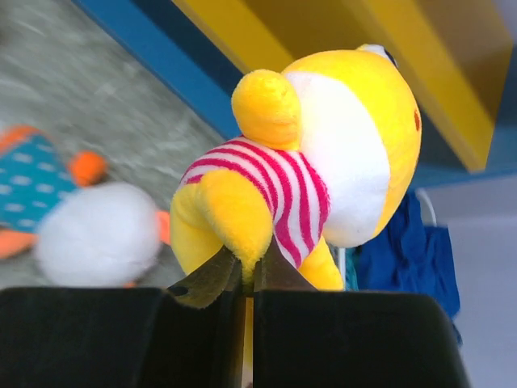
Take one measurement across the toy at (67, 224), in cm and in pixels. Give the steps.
Physical span ≈ 12.4 cm
Edge pixels: (46, 276), (97, 155)
Span in the image = √((97 − 46)² + (276 − 155)²) = 131 px
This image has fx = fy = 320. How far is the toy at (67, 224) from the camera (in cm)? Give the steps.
Depth = focal length × physical span / span in the image = 320 × 12.4 / 131 = 30.3 cm
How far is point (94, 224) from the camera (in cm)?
28.5
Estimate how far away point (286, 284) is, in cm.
7.9
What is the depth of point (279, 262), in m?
0.096
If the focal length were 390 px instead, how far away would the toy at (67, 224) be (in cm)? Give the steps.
Depth = focal length × physical span / span in the image = 390 × 12.4 / 131 = 36.9 cm
